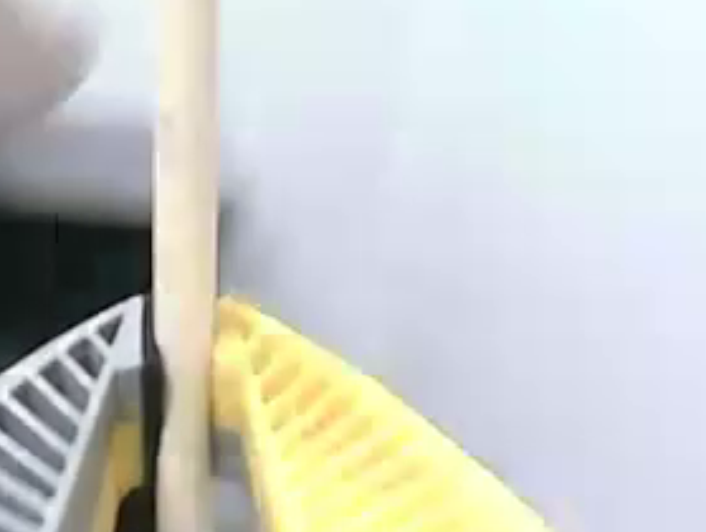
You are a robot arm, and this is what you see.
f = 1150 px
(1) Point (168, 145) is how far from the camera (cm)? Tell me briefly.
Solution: From the lens, point (168, 145) is about 11.9 cm away.
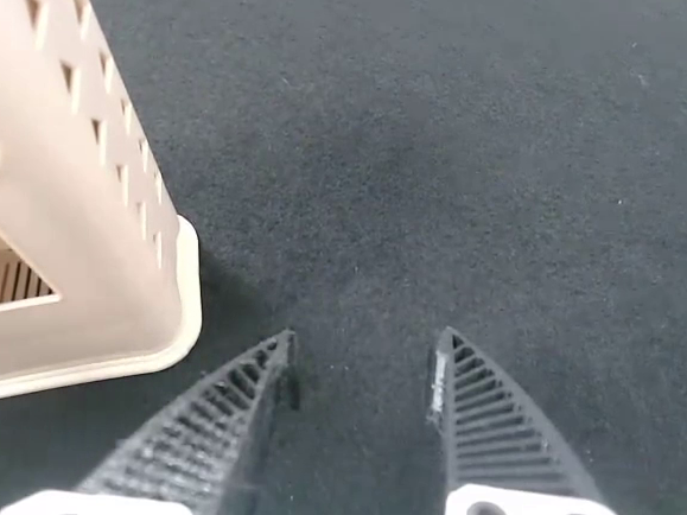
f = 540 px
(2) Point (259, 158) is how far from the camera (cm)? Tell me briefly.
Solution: From the lens, point (259, 158) is about 23.2 cm away.
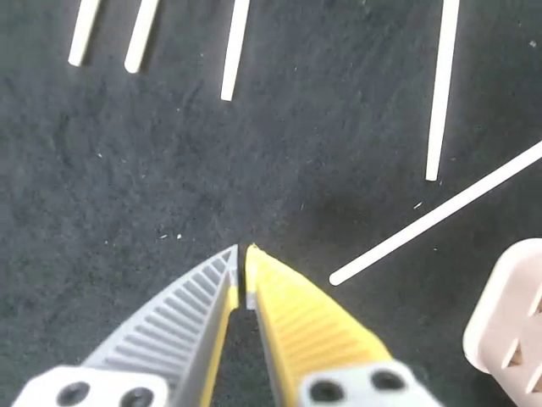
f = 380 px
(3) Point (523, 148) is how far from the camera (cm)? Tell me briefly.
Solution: From the lens, point (523, 148) is about 17.6 cm away.
